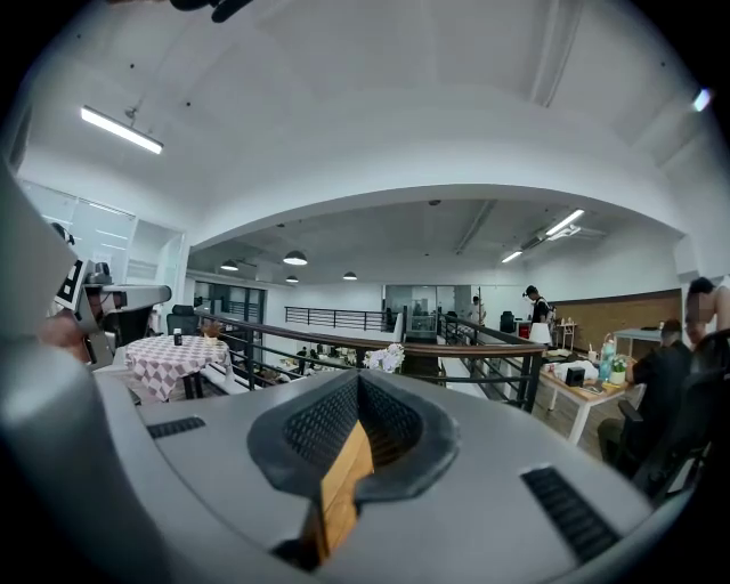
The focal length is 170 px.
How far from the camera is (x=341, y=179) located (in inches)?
55.60

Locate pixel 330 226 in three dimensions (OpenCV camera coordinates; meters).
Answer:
(-0.905, -1.789, 4.816)

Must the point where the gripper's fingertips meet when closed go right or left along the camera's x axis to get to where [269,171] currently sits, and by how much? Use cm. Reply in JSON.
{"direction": "left", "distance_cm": 116.5}

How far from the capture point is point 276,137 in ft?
6.005

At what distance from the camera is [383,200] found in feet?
4.513

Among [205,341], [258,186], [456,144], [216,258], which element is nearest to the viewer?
[456,144]

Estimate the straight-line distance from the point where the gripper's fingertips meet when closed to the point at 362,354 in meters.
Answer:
1.208

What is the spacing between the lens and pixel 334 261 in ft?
22.872

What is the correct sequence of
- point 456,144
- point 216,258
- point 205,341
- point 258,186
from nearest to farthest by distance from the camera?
point 456,144
point 205,341
point 258,186
point 216,258

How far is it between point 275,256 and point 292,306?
91.18 inches

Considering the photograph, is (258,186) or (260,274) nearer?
(258,186)

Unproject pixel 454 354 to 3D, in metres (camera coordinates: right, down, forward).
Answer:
(0.606, 0.432, 1.004)

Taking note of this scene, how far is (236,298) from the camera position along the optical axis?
615.3 centimetres

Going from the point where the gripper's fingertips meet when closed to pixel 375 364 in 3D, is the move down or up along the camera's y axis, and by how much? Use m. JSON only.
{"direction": "down", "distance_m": 0.280}

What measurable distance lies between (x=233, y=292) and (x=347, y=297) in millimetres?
4683

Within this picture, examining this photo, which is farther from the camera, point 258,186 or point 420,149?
point 258,186

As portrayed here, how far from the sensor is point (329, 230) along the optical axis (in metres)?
5.102

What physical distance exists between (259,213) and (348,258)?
513.0 cm

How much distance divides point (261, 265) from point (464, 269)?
734.5 centimetres

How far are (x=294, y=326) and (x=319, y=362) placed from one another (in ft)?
21.734

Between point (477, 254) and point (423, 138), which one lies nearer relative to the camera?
point (423, 138)

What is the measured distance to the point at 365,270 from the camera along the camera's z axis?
21.631ft

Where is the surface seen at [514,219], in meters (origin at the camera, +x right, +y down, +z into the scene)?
(3.828, -1.706, 3.297)

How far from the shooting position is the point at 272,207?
1.675m

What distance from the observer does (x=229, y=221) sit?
197.9cm

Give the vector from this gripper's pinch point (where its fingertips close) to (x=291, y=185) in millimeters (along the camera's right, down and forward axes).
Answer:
(-745, -1158, 1520)

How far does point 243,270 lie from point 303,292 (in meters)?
2.666
